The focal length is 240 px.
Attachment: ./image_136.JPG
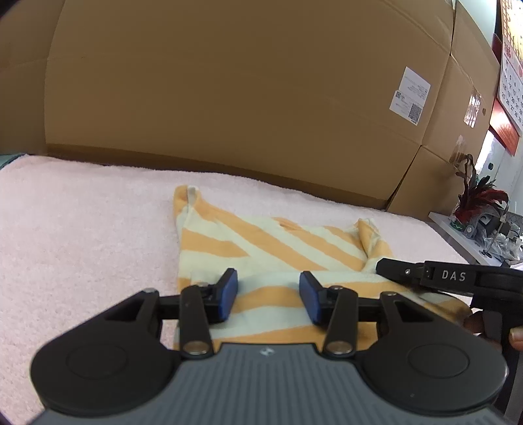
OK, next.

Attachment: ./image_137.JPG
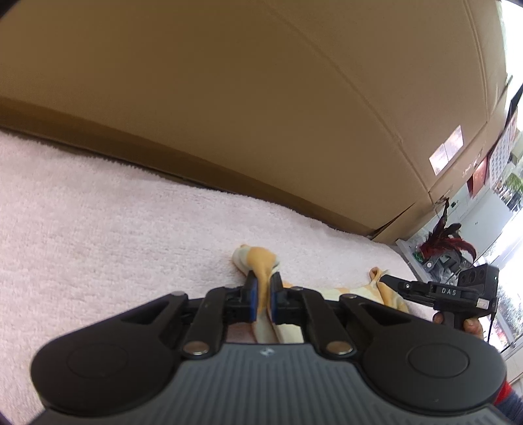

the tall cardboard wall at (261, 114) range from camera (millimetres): 198
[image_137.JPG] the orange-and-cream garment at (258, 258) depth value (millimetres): 146
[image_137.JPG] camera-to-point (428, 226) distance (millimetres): 613
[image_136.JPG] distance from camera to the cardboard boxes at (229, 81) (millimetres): 293
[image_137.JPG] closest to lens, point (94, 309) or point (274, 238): point (94, 309)
